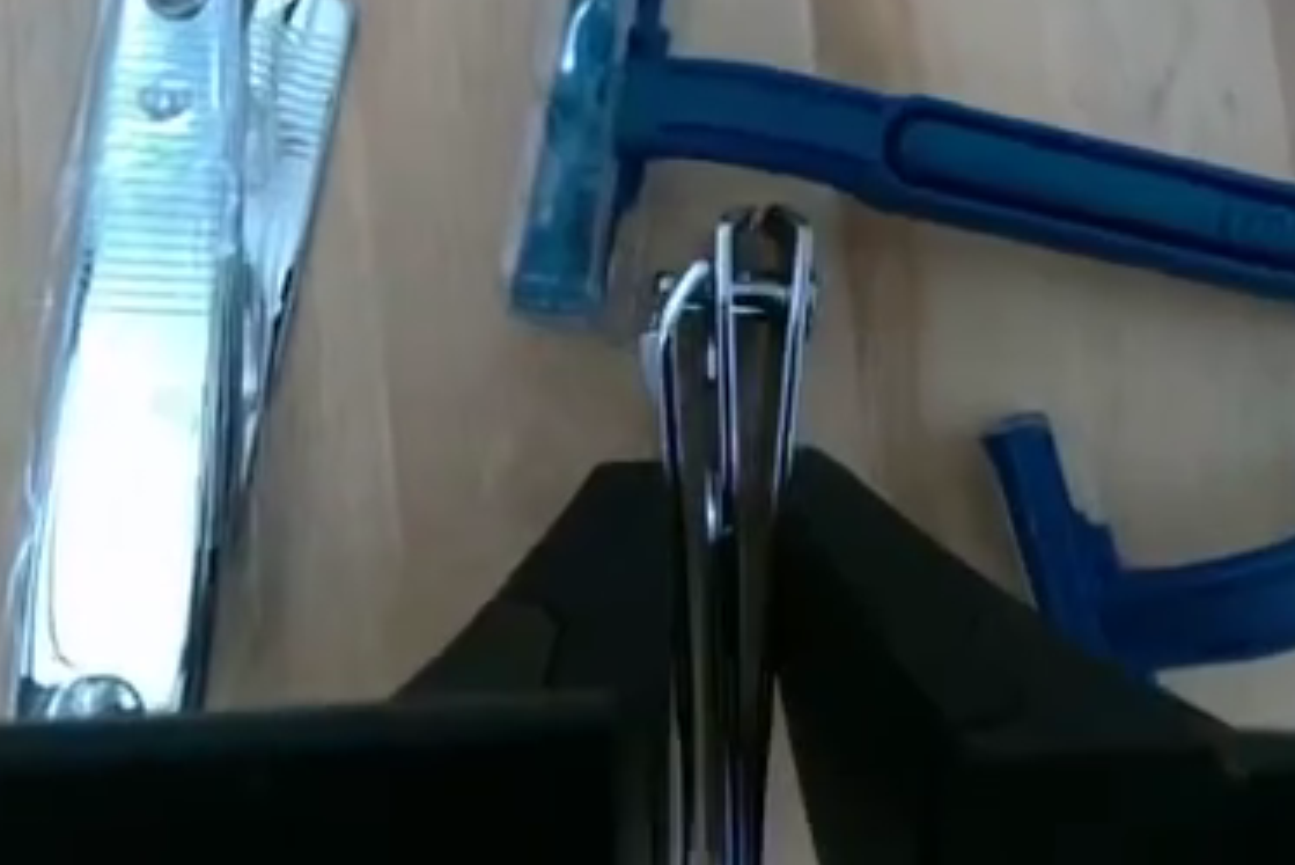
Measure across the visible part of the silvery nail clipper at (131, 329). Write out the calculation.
Actual size ≈ 2.1 cm
Edge pixels: (50, 314), (275, 357)
Size in pixels = √((275 − 50)² + (357 − 314)²) = 229 px
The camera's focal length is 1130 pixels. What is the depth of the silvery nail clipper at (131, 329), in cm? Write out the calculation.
Distance = focal length × actual size ÷ size in pixels = 1130 × 2.1 ÷ 229 = 10.4 cm
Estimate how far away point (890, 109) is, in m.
0.09
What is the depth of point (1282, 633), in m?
0.10
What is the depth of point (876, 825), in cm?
7.1
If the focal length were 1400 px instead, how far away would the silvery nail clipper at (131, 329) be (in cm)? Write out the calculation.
Distance = focal length × actual size ÷ size in pixels = 1400 × 2.1 ÷ 229 = 12.8 cm
